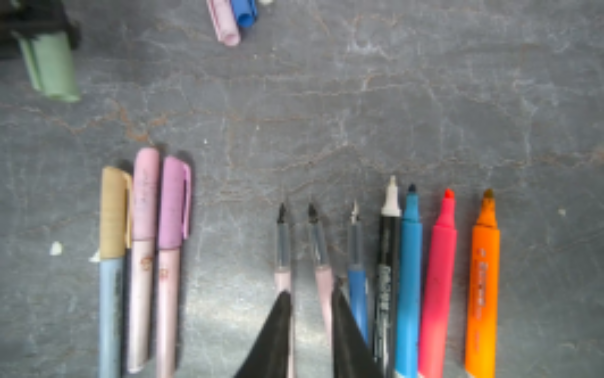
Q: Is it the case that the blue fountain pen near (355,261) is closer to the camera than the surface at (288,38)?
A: Yes.
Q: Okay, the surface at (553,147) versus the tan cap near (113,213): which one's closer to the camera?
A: The tan cap near (113,213).
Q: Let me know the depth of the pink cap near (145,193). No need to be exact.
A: 144 millimeters.
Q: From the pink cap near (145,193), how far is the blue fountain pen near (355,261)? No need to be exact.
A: 150 millimeters.
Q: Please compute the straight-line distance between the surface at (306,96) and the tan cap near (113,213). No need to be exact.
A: 155 millimeters.
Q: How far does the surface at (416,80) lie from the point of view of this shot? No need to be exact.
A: 169 millimeters.
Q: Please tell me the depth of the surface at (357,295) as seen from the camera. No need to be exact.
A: 144 millimeters.
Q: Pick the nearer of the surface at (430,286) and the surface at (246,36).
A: The surface at (430,286).
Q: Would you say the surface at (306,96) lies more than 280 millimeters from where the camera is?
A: No.
